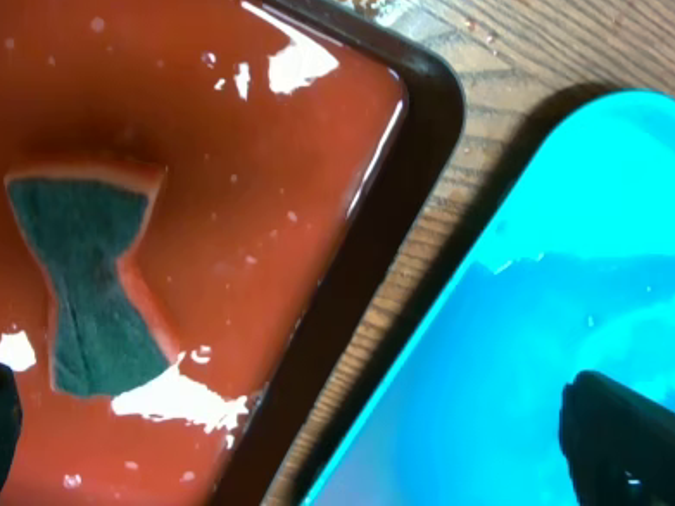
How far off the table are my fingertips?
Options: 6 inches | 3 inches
6 inches
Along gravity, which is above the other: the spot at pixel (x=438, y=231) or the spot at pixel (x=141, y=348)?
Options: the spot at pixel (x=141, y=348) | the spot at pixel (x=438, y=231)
the spot at pixel (x=141, y=348)
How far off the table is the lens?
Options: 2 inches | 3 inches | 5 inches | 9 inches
9 inches
